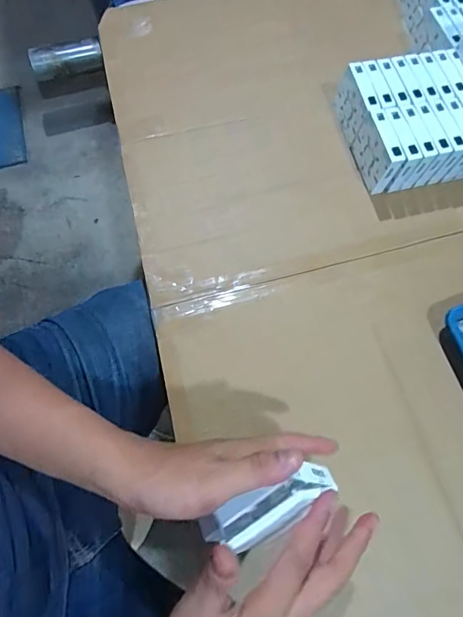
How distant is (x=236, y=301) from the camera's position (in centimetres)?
55.7

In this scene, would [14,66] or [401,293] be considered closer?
[401,293]

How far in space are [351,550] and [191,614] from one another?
0.425 ft

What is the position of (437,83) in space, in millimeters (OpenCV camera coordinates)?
(288, -317, 532)

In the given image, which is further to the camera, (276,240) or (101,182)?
(101,182)

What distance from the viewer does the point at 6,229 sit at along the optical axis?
1.350 m

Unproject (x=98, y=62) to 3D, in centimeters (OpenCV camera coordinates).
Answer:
(-44.6, -82.4, 123.2)

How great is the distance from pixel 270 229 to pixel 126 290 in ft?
0.736

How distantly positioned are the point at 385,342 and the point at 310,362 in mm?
105

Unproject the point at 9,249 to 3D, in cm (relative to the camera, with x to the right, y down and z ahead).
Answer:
(-74.2, -20.7, 133.9)

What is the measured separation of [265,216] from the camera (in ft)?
1.929

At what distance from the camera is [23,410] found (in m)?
0.347

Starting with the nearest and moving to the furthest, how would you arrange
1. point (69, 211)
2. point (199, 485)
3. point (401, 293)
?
point (199, 485) < point (401, 293) < point (69, 211)

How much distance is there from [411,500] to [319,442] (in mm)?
246

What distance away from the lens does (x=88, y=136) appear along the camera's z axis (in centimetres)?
144.9

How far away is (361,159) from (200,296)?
309mm

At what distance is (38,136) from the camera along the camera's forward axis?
1386mm

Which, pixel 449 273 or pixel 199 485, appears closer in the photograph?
pixel 199 485

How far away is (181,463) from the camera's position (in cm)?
33.0

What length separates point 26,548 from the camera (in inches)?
14.71

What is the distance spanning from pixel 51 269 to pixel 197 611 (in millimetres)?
1217

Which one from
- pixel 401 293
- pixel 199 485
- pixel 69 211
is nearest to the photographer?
pixel 199 485

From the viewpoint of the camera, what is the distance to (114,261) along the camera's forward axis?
133.7 cm
